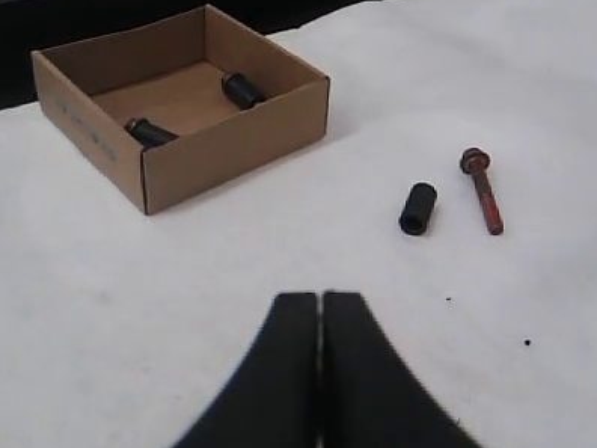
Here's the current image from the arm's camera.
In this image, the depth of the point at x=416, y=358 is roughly 38.1 centimeters.
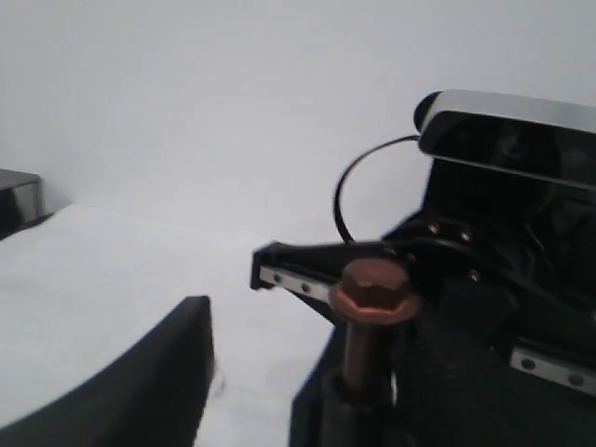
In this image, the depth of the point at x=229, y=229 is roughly 74.1 centimeters.
